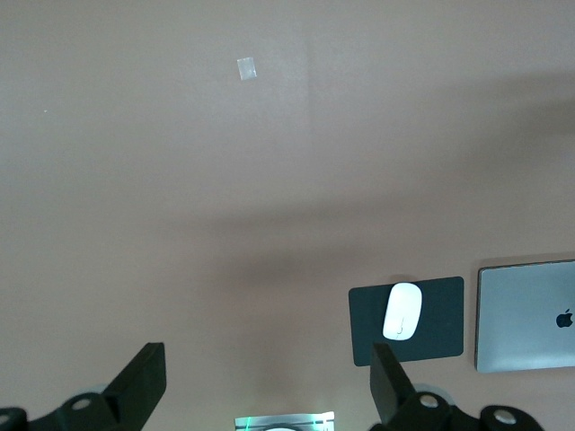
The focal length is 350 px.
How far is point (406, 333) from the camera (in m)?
0.63
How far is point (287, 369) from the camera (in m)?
0.66
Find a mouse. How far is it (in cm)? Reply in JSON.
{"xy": [402, 312], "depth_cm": 61.6}
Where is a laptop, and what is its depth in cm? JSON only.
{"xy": [529, 314], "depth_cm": 63.1}
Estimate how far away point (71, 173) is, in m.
0.56
